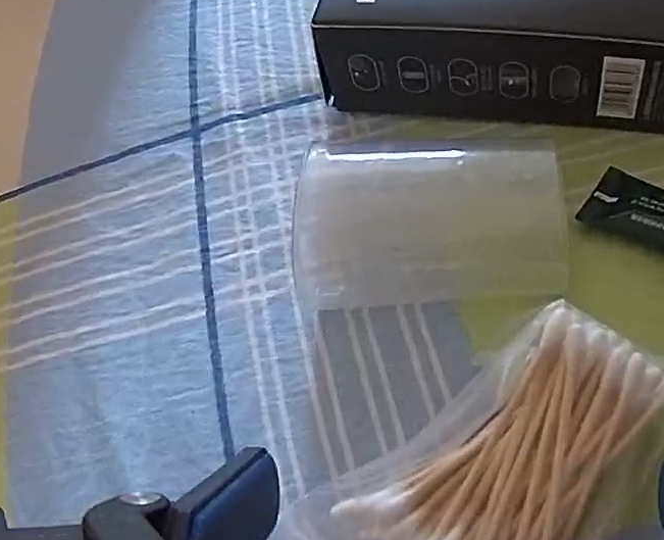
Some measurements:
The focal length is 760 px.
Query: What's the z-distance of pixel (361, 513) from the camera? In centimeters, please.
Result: 16.7
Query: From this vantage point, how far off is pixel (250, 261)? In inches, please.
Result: 9.3
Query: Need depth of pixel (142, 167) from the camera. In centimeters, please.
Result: 26.8
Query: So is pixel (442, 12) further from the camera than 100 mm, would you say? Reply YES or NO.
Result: YES
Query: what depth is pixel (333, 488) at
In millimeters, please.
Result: 193
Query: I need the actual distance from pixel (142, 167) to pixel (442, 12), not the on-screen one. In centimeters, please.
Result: 11.9
